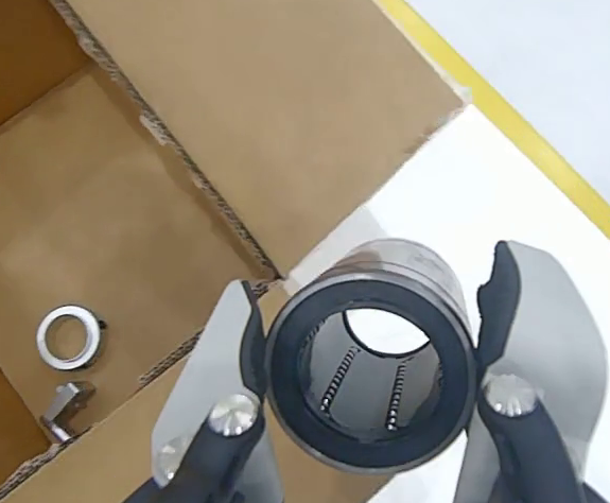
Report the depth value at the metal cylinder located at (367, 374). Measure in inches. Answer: The depth is 5.3 in.
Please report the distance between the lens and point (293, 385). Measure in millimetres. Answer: Depth: 113 mm.
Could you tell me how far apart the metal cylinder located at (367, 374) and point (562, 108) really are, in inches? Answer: I'd say 44.5 in.
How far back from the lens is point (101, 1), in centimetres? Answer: 29.1 cm, roughly.
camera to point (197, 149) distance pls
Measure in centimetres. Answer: Its depth is about 27.0 cm.
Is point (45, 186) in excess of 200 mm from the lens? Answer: Yep.
